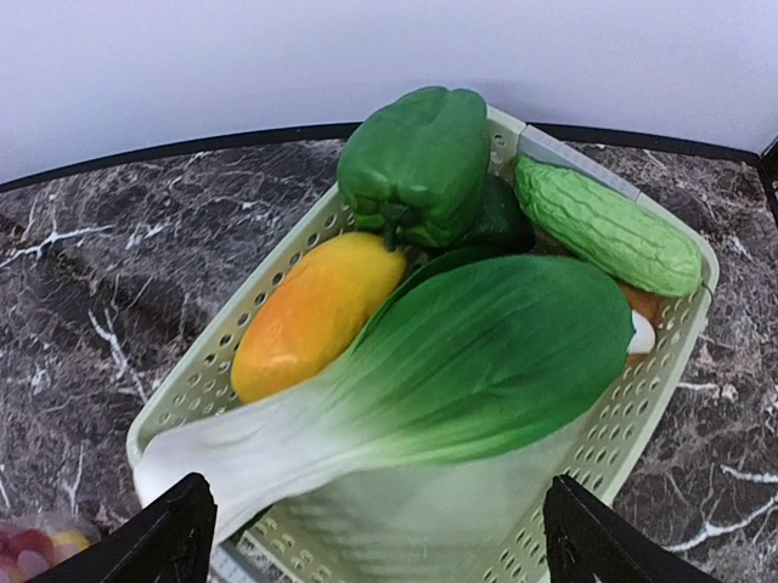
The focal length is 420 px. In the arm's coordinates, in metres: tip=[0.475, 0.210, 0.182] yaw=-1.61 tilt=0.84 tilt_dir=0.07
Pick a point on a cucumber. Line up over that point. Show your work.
Cucumber: at (598, 224)
Going straight down, the gripper lands at: (412, 472)
Error right in the image ≈ 0.105 m
Error up in the image ≈ 0.116 m
Image right, in the arm's axes = (cos(yaw), sin(yaw)) = (cos(-1.61), sin(-1.61)) = (-0.039, -0.999)
Image up, in the arm's axes = (-sin(yaw), cos(yaw)) = (0.999, -0.039)
Move = error right × image right + error up × image up = 0.105 × (-0.039, -0.999) + 0.116 × (0.999, -0.039) = (0.112, -0.109) m
Goal = tip + move = (0.475, 0.210) + (0.112, -0.109) = (0.587, 0.101) m
Length of the move = √(0.112² + (-0.109)²) = 0.156 m
Lined up before moving (within 0.02 m)? 0.156 ≥ 0.02, so no
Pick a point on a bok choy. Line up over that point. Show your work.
Bok choy: at (490, 349)
Going straight down, the gripper lands at: (412, 472)
Error right in the image ≈ 0.038 m
Error up in the image ≈ 0.054 m
Image right, in the arm's axes = (cos(yaw), sin(yaw)) = (cos(-1.61), sin(-1.61)) = (-0.039, -0.999)
Image up, in the arm's axes = (-sin(yaw), cos(yaw)) = (0.999, -0.039)
Move = error right × image right + error up × image up = 0.038 × (-0.039, -0.999) + 0.054 × (0.999, -0.039) = (0.052, -0.040) m
Goal = tip + move = (0.475, 0.210) + (0.052, -0.040) = (0.527, 0.170) m
Length of the move = √(0.052² + (-0.040)²) = 0.066 m
Lined up before moving (within 0.02 m)? 0.066 ≥ 0.02, so no
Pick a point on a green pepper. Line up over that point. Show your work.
Green pepper: at (415, 163)
Going straight down, the gripper lands at: (412, 472)
Error right in the image ≈ 0.012 m
Error up in the image ≈ 0.135 m
Image right, in the arm's axes = (cos(yaw), sin(yaw)) = (cos(-1.61), sin(-1.61)) = (-0.039, -0.999)
Image up, in the arm's axes = (-sin(yaw), cos(yaw)) = (0.999, -0.039)
Move = error right × image right + error up × image up = 0.012 × (-0.039, -0.999) + 0.135 × (0.999, -0.039) = (0.134, -0.017) m
Goal = tip + move = (0.475, 0.210) + (0.134, -0.017) = (0.609, 0.193) m
Length of the move = √(0.134² + (-0.017)²) = 0.135 m
Lined up before moving (within 0.02 m)? 0.135 ≥ 0.02, so no
